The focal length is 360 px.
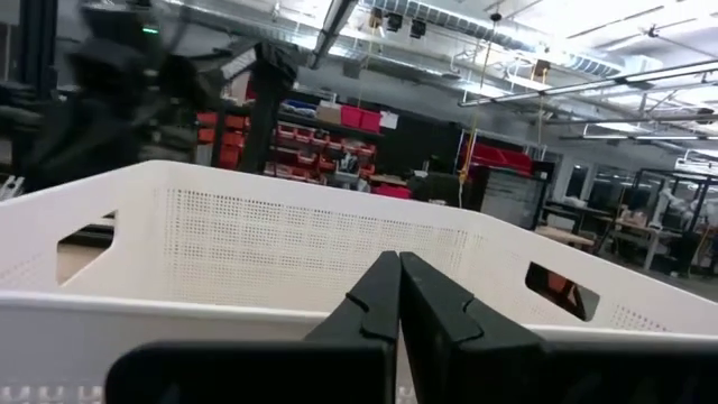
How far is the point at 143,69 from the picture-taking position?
1.208 feet

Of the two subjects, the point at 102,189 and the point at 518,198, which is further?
the point at 518,198

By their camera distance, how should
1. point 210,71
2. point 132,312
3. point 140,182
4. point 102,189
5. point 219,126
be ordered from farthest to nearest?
point 219,126 > point 210,71 > point 140,182 > point 102,189 > point 132,312

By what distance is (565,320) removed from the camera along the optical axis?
29.0 centimetres

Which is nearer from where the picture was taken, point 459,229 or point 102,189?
point 102,189

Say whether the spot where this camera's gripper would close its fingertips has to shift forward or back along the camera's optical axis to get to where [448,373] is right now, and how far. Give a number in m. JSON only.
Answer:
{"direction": "back", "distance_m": 0.049}

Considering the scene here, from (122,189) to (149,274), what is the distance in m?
0.091

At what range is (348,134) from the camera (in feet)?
7.547

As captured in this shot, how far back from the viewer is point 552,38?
3.992 meters

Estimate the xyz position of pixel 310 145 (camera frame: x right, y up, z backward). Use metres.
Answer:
(-0.319, 0.374, -2.302)

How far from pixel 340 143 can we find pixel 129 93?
1.986 m

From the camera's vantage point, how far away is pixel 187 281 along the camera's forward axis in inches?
14.35

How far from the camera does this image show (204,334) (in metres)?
0.108

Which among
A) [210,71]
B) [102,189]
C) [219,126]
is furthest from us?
[219,126]

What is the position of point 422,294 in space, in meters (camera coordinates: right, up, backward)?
(0.013, -0.018, -0.074)

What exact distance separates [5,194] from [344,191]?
599 millimetres

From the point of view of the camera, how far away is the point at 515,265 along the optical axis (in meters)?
0.360

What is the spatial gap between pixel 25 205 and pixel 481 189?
2.700 m

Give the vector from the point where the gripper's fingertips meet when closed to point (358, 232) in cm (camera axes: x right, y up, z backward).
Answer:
(-1.3, -1.4, -29.9)

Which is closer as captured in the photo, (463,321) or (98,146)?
(463,321)

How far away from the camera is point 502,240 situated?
15.25 inches

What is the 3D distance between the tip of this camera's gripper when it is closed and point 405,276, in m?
0.024

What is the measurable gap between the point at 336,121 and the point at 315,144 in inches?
7.51

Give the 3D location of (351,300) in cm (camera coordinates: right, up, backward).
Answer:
(-0.2, -1.9, -7.2)

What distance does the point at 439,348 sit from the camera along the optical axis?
64 millimetres

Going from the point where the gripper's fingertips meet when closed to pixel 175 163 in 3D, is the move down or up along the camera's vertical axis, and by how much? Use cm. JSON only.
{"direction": "up", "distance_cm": 5.8}

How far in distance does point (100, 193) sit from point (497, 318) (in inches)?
10.00
